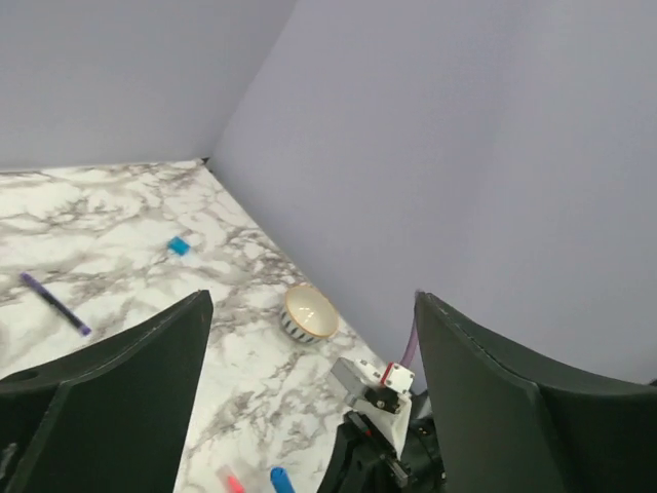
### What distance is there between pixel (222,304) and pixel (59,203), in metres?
0.299

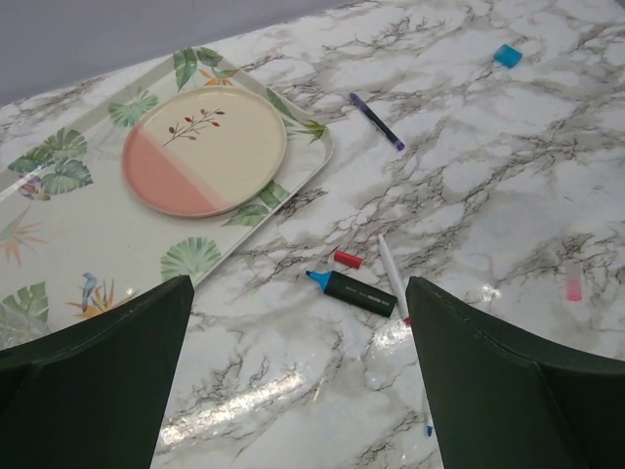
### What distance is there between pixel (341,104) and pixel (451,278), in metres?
0.281

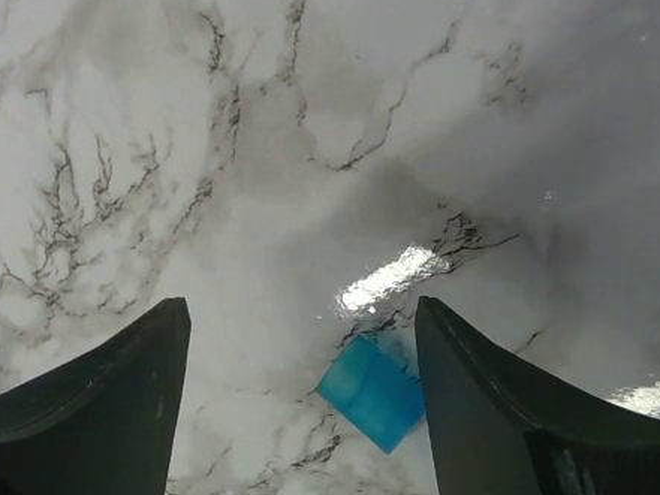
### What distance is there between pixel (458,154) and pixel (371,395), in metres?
0.077

